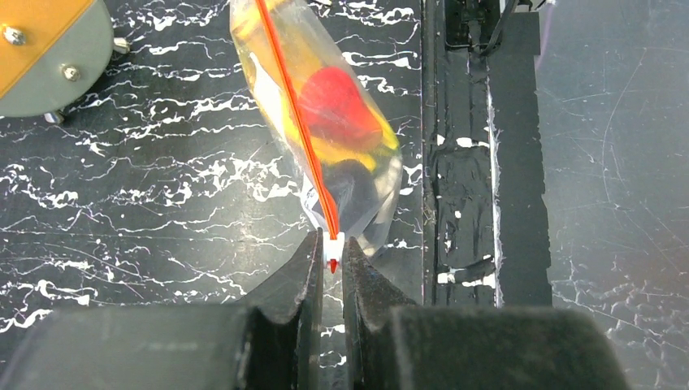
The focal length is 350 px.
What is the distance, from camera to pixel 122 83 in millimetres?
554

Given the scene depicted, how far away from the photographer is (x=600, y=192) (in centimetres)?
37.9

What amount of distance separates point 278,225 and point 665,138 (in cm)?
45.0

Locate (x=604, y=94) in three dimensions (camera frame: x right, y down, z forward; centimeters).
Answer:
(31.1, -12.1, 40.4)

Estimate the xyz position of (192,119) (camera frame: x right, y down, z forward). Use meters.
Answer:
(-0.213, -0.115, 0.509)

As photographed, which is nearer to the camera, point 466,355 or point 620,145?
point 466,355

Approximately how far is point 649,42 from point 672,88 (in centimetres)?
6.3

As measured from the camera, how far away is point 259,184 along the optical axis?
1.515 feet

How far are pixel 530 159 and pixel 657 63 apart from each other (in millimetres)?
186

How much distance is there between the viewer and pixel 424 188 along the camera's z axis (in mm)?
420

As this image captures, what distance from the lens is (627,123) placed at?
392 mm

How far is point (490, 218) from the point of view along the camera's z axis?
0.396 meters

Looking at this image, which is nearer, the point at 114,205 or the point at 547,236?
the point at 547,236

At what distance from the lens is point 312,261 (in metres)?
0.111

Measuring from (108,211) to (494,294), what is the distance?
1.702ft

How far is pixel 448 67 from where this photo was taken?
453mm

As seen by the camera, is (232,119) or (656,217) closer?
(656,217)
